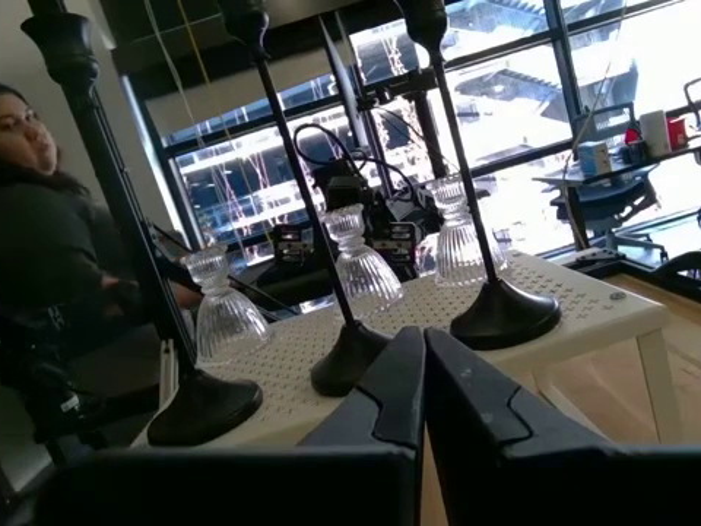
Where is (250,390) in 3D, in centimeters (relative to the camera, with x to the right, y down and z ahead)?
(-6.0, 7.8, 29.3)

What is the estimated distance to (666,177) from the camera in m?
3.35

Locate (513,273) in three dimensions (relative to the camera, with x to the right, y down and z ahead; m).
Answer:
(0.134, 0.009, 0.382)

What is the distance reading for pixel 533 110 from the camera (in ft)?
12.13

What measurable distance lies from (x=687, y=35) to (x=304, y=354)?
4.54m

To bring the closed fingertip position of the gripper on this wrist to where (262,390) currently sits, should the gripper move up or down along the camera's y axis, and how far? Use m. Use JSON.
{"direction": "down", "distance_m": 0.064}

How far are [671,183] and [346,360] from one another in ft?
13.04

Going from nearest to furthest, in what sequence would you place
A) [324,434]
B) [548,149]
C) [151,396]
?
[324,434] → [151,396] → [548,149]

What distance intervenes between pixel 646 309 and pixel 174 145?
13.679 ft

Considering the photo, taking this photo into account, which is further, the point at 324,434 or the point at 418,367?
the point at 418,367

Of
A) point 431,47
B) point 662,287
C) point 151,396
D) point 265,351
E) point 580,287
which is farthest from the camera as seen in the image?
point 151,396

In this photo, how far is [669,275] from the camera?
2.075ft

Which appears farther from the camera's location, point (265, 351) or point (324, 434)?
point (265, 351)

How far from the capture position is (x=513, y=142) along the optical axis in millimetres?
3741

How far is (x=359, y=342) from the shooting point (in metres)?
0.28

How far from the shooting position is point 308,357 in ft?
1.13

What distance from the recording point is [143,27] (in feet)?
12.59

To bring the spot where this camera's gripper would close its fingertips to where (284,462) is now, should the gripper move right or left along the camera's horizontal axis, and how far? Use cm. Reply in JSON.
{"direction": "left", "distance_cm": 2.3}

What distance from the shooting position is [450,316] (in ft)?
1.10

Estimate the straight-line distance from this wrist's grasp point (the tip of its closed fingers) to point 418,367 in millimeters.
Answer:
27

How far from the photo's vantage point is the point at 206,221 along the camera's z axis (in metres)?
4.05

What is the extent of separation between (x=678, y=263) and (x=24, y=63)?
13.169 feet

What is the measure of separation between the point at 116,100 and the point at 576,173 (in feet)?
11.42

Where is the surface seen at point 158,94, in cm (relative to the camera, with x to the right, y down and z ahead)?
(-154.4, -136.1, 392.4)

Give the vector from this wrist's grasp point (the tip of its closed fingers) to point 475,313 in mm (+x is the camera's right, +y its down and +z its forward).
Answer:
(57, 11, 172)

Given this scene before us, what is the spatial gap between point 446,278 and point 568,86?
390.4 cm

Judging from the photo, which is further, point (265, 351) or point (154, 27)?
point (154, 27)
